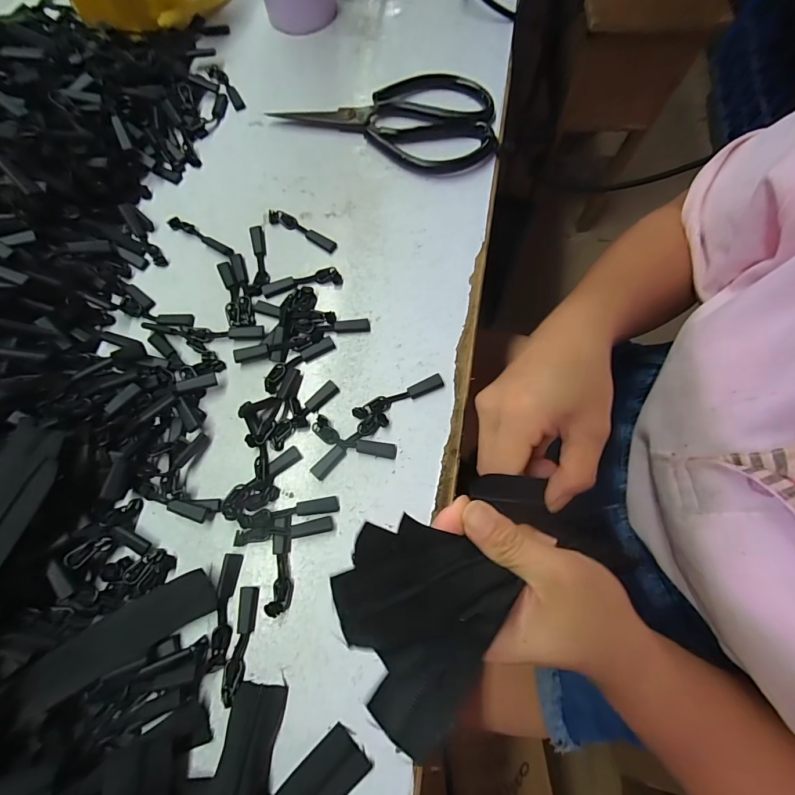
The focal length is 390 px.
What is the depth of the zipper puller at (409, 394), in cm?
25.6
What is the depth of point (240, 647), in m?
0.21
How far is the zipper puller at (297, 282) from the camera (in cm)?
28.0
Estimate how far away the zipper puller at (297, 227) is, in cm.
29.3
